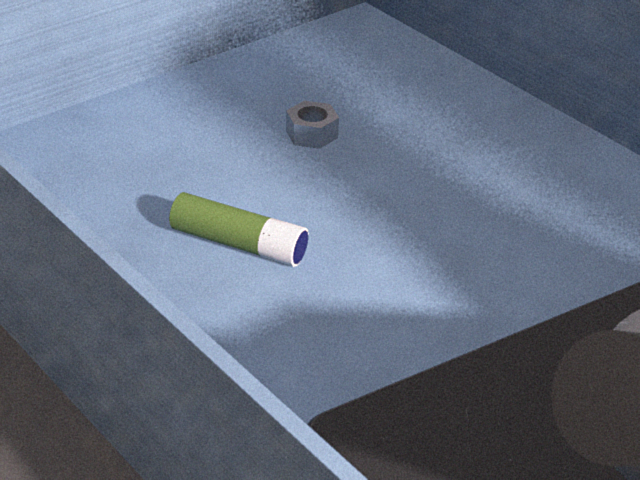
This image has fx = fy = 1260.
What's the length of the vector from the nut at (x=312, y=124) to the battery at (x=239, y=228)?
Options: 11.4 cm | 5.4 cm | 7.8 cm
7.8 cm
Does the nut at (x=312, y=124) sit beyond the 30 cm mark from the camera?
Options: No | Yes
Yes
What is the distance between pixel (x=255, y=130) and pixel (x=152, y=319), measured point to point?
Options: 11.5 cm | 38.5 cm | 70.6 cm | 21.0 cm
21.0 cm
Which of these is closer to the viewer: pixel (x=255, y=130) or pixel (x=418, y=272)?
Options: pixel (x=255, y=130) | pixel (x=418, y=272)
pixel (x=418, y=272)
